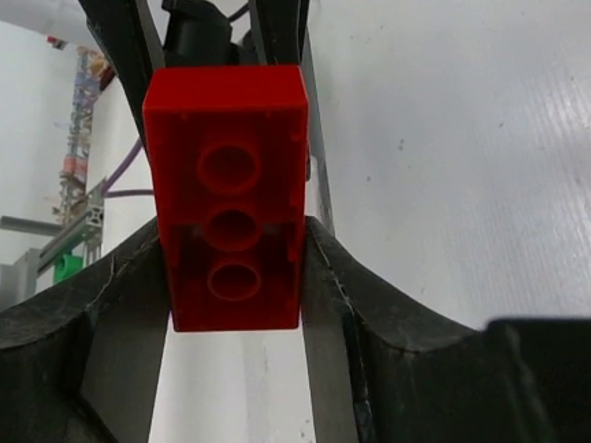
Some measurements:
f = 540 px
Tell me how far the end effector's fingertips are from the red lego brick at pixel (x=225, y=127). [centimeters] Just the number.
4.8

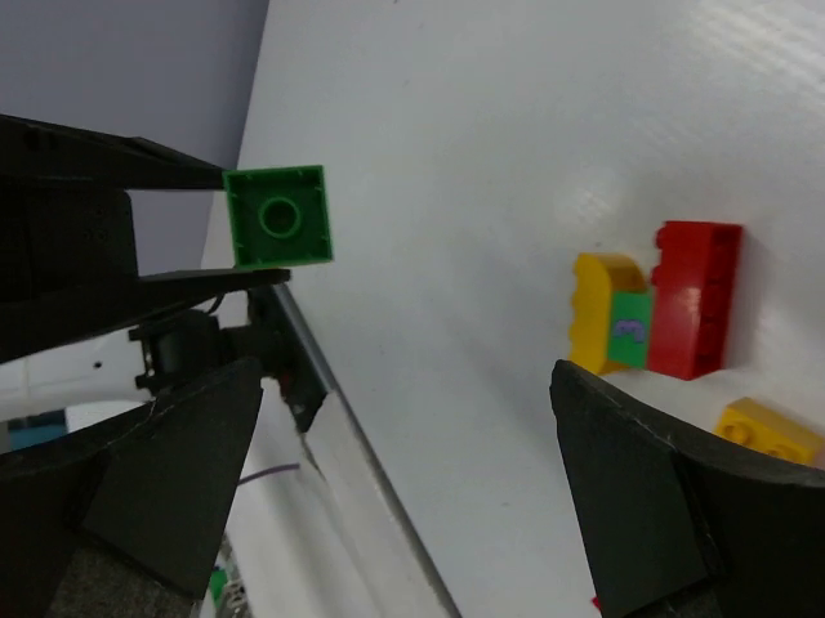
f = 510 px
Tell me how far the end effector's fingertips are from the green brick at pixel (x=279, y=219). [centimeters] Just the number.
6.5

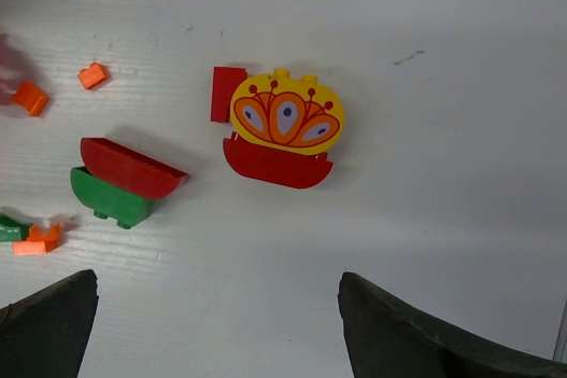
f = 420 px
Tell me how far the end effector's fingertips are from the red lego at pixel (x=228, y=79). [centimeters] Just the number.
14.4

